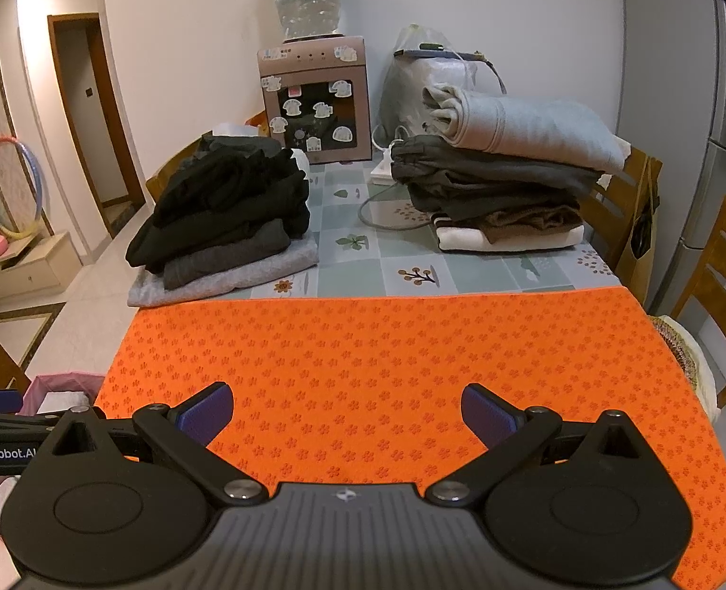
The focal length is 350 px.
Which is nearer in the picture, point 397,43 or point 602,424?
point 602,424

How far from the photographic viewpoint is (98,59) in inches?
81.66

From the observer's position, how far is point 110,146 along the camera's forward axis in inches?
105.67

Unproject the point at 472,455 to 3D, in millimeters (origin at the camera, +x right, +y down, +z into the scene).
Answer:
(104, 150, 299)

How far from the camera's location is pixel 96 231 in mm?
2249

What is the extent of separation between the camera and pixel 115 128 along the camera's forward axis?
257.5cm

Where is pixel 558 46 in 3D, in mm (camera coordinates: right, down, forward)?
(694, -872, 869)

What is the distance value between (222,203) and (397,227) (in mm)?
303

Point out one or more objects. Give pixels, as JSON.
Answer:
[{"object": "water dispenser", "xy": [316, 109]}]

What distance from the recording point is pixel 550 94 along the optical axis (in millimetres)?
992

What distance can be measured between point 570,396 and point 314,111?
2.744 feet

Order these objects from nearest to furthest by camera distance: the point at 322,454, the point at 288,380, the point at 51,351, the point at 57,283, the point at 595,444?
1. the point at 595,444
2. the point at 322,454
3. the point at 288,380
4. the point at 51,351
5. the point at 57,283

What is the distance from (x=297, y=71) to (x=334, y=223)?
0.446 m

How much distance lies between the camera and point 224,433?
32.8 cm

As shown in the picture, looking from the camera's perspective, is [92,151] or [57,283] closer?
[57,283]

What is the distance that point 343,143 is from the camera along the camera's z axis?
87.9 centimetres

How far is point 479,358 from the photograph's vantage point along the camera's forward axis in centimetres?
38.8

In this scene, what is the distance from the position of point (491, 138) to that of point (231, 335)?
422 millimetres
